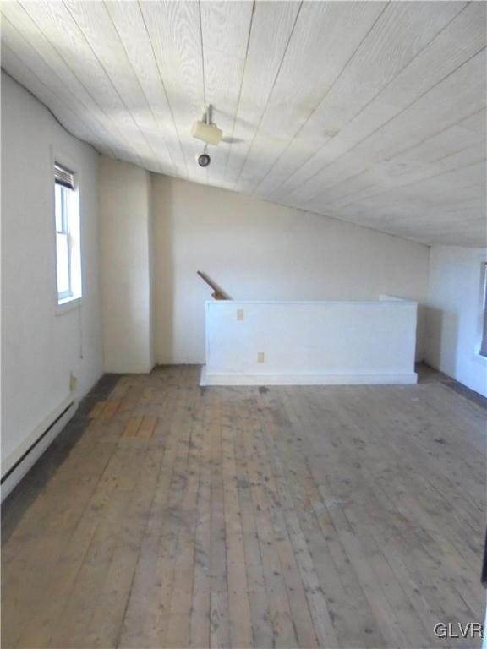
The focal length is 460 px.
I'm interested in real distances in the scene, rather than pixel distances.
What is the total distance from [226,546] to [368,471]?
1141mm

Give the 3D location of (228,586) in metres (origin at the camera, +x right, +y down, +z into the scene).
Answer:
(-0.06, 1.07, 1.88)

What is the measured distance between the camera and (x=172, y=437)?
338 cm

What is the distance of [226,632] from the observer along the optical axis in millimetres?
1657

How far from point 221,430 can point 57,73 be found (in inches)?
98.8

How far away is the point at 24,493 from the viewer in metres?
2.56

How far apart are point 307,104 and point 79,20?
3.01 feet

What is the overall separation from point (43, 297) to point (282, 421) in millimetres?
2028

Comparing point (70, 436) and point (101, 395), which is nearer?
point (70, 436)

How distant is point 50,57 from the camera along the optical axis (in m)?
2.12

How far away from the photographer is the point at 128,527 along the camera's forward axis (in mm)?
2268

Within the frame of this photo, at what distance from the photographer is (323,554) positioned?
210cm

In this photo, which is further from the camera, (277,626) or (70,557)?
(70,557)

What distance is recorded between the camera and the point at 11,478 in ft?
8.39

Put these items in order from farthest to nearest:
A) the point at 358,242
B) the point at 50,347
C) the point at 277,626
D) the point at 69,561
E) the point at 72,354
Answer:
the point at 358,242 > the point at 72,354 > the point at 50,347 > the point at 69,561 > the point at 277,626

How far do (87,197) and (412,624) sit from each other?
4.08 metres

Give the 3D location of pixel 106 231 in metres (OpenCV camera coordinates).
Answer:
(-1.45, -0.97, 4.89)

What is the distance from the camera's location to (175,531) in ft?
7.38

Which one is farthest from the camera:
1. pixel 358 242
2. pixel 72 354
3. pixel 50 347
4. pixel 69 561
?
pixel 358 242

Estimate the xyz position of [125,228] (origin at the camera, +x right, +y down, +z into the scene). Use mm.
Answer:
(-1243, -1011, 4891)

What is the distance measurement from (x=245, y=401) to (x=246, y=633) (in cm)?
260

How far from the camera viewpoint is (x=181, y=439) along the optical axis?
11.0ft

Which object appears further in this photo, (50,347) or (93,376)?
(93,376)
